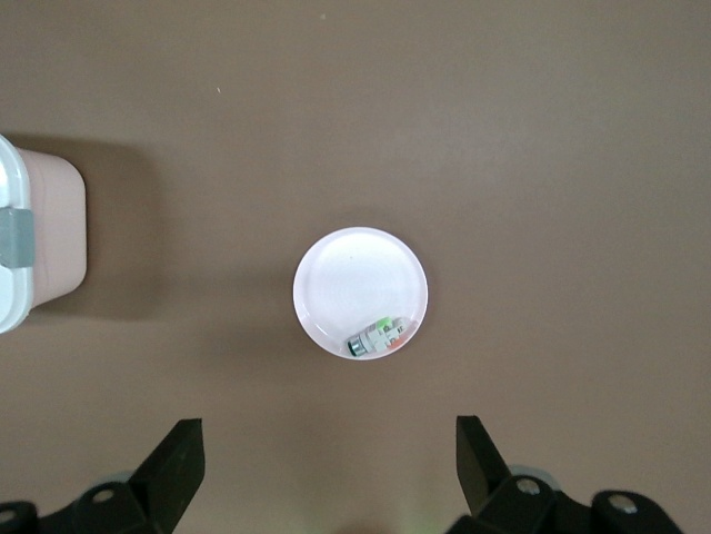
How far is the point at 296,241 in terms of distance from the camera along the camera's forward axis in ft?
1.970

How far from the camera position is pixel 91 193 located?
0.611 m

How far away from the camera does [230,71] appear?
1.869ft

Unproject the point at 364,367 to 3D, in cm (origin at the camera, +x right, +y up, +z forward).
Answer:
(1.0, -14.3, 62.1)

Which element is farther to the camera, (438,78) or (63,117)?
(63,117)

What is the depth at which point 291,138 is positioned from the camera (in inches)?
22.75

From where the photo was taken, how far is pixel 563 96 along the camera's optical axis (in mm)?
543

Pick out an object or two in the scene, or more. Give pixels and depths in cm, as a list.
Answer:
- green-and-white component (378, 336): 57.7 cm
- pink plate (360, 293): 60.3 cm

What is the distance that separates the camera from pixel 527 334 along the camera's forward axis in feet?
1.952

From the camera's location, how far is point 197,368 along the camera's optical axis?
25.23 inches

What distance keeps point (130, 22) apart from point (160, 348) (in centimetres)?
45.4

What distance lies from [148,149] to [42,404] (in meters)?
0.438

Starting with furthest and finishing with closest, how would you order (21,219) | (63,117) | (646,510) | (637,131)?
(63,117)
(637,131)
(21,219)
(646,510)

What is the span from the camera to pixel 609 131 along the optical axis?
54.5 cm

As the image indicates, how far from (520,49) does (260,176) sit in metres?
0.374

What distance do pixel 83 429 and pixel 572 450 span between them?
0.745 m

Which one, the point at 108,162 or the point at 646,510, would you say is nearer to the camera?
the point at 646,510

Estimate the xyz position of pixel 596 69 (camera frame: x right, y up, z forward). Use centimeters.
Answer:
(29.9, 25.0, 53.5)
